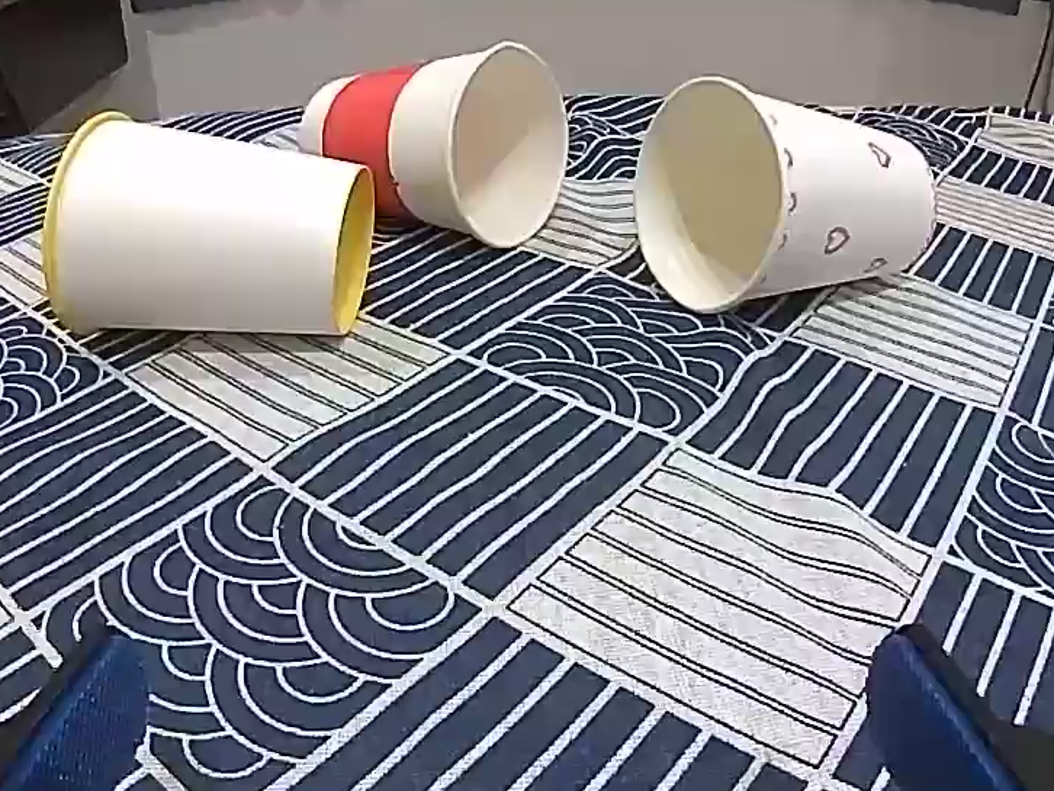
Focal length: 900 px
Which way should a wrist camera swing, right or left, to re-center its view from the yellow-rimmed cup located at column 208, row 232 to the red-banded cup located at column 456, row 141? right
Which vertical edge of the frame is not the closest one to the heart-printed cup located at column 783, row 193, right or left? left
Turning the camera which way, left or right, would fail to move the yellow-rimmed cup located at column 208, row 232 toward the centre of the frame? right
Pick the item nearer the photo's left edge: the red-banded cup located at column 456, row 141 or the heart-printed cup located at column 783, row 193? the red-banded cup
